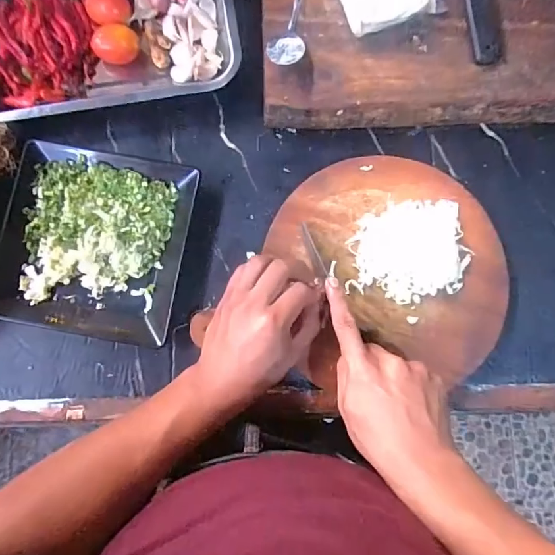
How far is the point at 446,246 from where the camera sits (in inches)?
17.94

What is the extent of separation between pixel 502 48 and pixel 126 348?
528mm

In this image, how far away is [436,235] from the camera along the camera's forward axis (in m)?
0.459

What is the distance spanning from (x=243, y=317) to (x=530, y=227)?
0.345 meters

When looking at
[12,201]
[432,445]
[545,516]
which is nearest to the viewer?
[432,445]

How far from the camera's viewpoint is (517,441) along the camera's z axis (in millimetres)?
1261

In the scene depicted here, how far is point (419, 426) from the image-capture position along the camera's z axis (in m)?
0.359

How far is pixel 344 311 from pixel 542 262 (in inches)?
9.69

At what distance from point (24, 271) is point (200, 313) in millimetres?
196

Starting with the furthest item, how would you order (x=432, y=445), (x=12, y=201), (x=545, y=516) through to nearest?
(x=545, y=516) → (x=12, y=201) → (x=432, y=445)

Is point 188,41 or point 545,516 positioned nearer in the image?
point 188,41

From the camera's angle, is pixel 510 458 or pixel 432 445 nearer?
pixel 432 445

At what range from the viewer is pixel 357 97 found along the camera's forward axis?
46.3cm

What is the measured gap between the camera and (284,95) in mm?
456

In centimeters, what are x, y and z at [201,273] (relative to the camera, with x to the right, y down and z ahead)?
(-8.3, -0.5, 46.0)

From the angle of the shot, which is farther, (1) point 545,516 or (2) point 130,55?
(1) point 545,516

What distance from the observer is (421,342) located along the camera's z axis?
453 millimetres

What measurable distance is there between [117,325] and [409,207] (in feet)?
1.121

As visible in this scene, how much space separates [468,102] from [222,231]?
0.994 feet

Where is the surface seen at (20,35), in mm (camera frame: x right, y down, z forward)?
(-292, -275, 458)

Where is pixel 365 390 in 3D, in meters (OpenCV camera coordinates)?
(0.074, 0.094, 0.370)

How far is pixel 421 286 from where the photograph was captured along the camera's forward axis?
45.7 centimetres

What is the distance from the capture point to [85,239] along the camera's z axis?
1.431 ft
